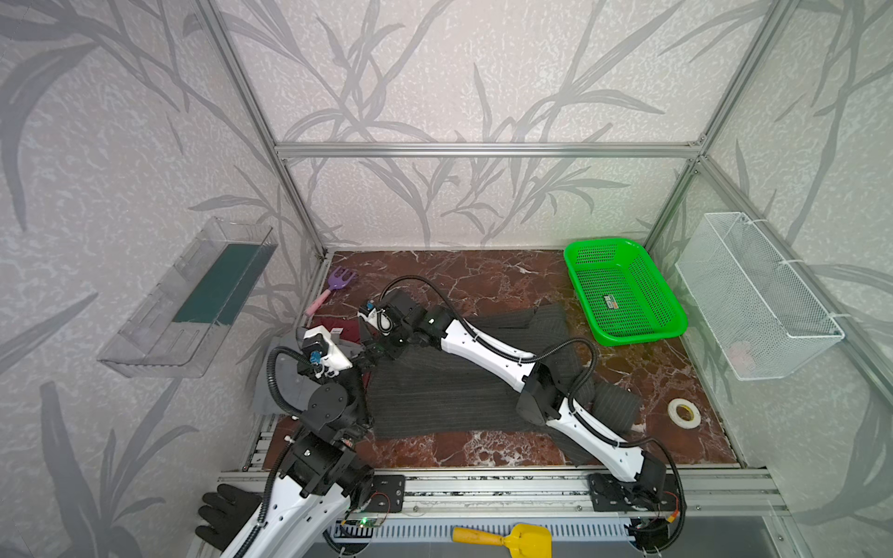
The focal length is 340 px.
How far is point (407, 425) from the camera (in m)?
0.848
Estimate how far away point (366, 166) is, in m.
1.035
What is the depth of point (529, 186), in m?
1.099
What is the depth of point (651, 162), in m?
1.034
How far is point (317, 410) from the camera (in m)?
0.493
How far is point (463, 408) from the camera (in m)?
0.887
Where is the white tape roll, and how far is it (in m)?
(675, 403), 0.884 m
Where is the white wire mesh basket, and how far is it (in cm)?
(763, 328), 77.9 cm
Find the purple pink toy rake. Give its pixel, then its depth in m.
(337, 281), 1.147 m
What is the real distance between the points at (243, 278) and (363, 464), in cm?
43.8
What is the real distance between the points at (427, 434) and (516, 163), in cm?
79.4
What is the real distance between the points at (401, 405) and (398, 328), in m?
0.242
